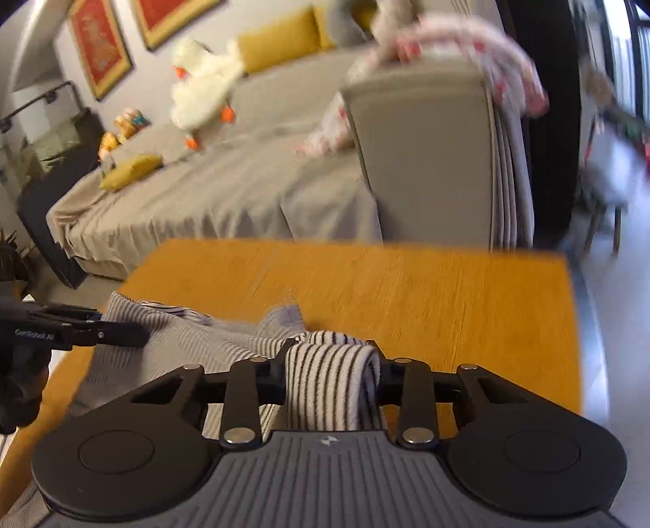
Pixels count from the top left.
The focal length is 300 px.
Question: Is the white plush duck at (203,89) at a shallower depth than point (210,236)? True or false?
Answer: False

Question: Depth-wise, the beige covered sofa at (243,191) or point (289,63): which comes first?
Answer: The beige covered sofa at (243,191) is in front.

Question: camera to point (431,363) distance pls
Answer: Around 18.1cm.

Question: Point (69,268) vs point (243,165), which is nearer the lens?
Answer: Closer: point (243,165)

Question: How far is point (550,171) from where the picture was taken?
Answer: Close to 80.6cm.

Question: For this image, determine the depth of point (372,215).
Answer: Looks like 55.9cm.

